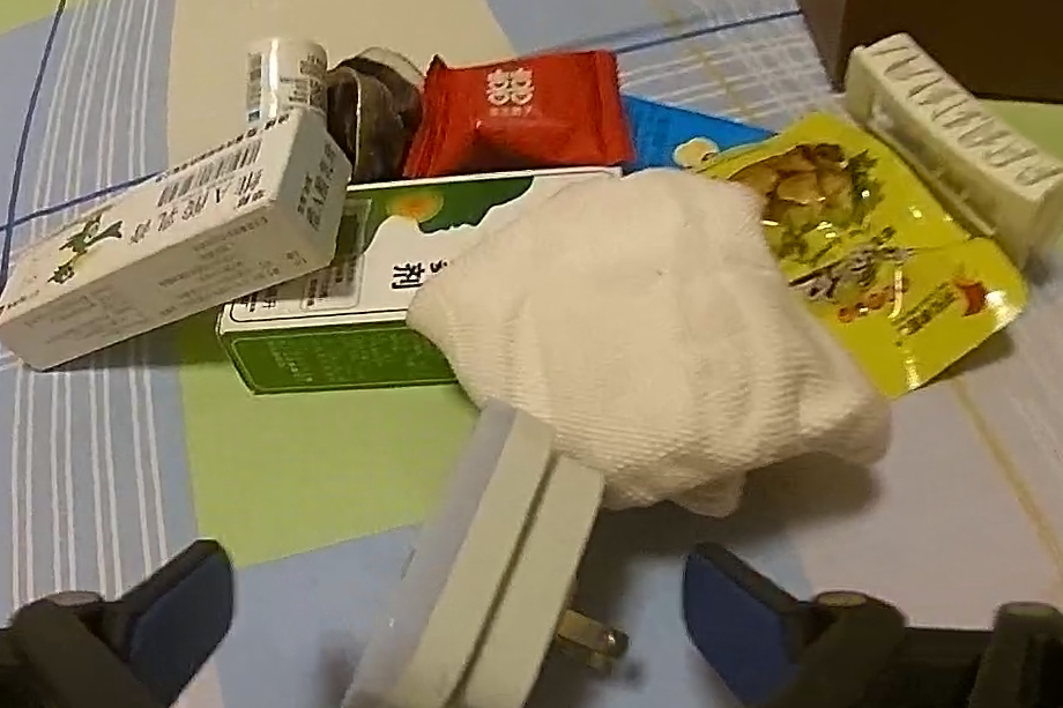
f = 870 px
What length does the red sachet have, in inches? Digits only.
2.5
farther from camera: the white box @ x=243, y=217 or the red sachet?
red sachet
